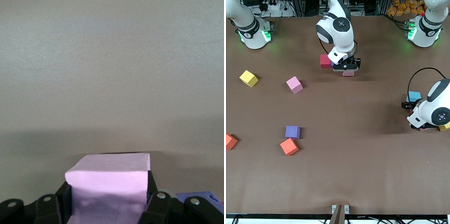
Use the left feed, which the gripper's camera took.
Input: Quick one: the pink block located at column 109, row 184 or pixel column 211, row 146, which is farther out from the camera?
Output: Pixel column 211, row 146 lies farther out.
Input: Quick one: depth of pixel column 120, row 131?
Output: Maybe 204 mm.
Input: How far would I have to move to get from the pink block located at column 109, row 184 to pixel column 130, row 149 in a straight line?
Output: Roughly 87 mm in a straight line.
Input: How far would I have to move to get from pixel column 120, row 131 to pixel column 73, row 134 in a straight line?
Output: I get 55 mm.
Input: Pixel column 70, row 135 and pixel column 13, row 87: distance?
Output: It's about 89 mm.
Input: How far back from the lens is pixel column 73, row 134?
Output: Close to 214 mm.
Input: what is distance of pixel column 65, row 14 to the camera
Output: Maybe 199 mm.
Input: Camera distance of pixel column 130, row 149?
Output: Looks like 204 mm.
